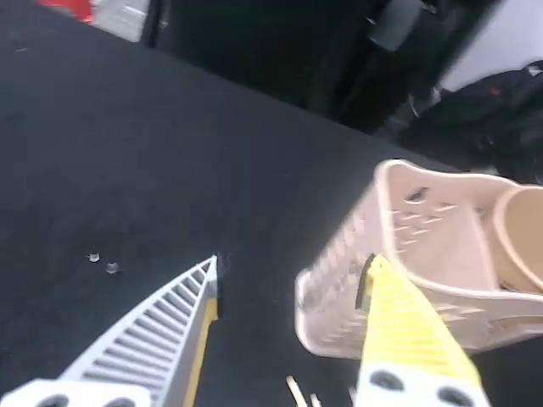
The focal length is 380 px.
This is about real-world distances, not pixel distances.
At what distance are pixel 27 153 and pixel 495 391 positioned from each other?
1.481ft

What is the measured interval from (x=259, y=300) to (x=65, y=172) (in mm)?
203

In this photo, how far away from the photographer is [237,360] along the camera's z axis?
288 mm

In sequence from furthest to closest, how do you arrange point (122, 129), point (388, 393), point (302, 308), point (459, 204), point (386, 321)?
point (122, 129)
point (302, 308)
point (459, 204)
point (386, 321)
point (388, 393)

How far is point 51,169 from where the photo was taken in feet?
1.121

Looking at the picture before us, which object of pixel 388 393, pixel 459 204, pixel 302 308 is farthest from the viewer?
pixel 302 308

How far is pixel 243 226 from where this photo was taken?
0.343 metres

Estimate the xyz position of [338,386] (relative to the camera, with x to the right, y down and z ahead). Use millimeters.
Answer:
(58, 143, 295)

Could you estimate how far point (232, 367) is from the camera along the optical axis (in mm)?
285

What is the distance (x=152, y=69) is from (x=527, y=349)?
18.08 inches

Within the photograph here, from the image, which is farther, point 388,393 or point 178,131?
point 178,131

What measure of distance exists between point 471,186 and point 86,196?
296 millimetres

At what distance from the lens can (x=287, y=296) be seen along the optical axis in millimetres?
320

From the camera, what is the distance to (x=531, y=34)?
3.712ft

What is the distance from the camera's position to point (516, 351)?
1.114 feet

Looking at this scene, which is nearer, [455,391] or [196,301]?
[455,391]

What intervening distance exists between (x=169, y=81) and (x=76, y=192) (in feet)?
0.529

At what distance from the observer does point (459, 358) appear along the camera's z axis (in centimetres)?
8.2

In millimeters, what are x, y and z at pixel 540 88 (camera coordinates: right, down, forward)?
(592, -235, 820)

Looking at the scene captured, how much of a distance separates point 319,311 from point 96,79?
325 mm

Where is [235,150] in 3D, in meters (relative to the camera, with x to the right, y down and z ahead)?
(-0.027, -0.049, 0.389)

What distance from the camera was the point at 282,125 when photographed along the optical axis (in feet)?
1.372

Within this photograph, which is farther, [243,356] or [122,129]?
[122,129]
